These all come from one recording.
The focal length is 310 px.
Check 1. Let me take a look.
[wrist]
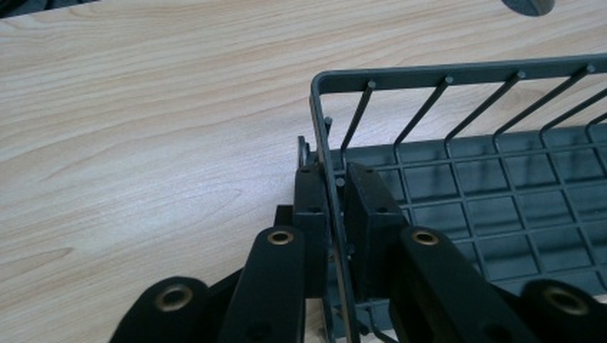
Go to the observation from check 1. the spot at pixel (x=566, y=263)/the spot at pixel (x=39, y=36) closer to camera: The spot at pixel (x=566, y=263).
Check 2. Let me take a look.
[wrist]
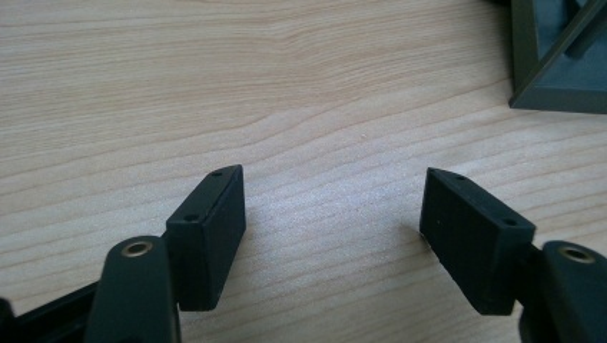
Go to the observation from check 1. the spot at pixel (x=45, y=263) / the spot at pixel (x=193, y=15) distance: 7.5 inches.
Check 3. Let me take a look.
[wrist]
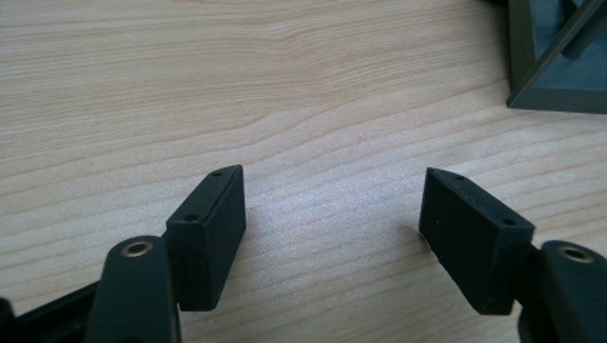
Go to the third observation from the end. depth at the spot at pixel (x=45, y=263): 6.7 inches.
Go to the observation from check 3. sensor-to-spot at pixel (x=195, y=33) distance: 6.3 inches.
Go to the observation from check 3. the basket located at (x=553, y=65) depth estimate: 5.1 inches.
